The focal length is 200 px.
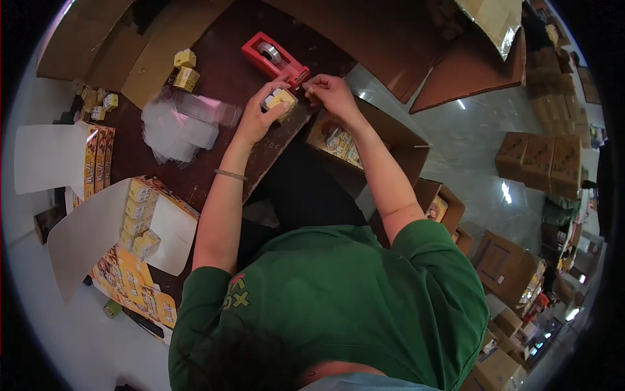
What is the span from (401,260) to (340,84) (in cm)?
31.8

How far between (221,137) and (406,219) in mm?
421

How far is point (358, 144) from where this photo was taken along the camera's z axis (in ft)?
1.217

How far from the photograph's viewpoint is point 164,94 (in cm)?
35.6

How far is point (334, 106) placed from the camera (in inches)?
13.48

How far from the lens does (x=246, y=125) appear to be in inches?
12.73

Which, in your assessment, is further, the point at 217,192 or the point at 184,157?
the point at 184,157

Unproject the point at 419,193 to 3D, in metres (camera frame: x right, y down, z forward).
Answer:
(0.491, 0.012, 0.780)

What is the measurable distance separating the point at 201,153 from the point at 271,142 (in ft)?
0.552

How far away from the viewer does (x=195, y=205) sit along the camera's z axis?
434 millimetres

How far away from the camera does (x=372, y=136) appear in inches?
13.38

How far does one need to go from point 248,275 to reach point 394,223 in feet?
0.931

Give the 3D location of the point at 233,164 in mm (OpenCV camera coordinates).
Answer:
(-132, -48, 338)

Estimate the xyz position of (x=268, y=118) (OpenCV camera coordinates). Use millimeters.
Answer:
(-67, -123, 318)

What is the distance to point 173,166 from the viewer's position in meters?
0.405

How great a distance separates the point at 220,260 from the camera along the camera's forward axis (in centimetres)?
30.6

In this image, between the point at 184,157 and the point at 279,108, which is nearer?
the point at 279,108

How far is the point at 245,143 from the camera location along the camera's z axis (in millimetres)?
332

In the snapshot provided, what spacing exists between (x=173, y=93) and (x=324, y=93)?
1.191 ft

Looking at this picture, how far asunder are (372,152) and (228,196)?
270 mm
